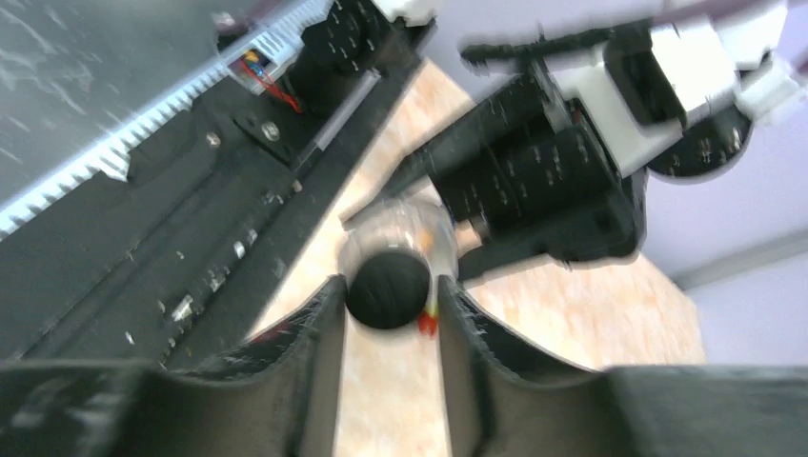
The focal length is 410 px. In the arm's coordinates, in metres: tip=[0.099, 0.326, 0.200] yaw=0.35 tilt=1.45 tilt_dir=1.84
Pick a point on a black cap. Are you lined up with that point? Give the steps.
Black cap: at (387, 283)
Where the gripper would land, going straight down: (393, 288)
Error right in the picture ~ -0.008 m
Error up in the picture ~ -0.004 m
Picture right, in the arm's axes = (cos(yaw), sin(yaw)) = (cos(0.35), sin(0.35)) = (0.939, 0.343)
Picture up, in the arm's axes = (-sin(yaw), cos(yaw)) = (-0.343, 0.939)
Move = error right * picture right + error up * picture up = -0.008 * (0.939, 0.343) + (-0.004) * (-0.343, 0.939) = (-0.006, -0.007) m
Target = tip + move = (0.099, 0.326) + (-0.006, -0.007) = (0.093, 0.319) m
Length of the move = sqrt((-0.006)**2 + (-0.007)**2) = 0.009 m
Lined up (within 0.02 m)? 0.009 < 0.02, so yes
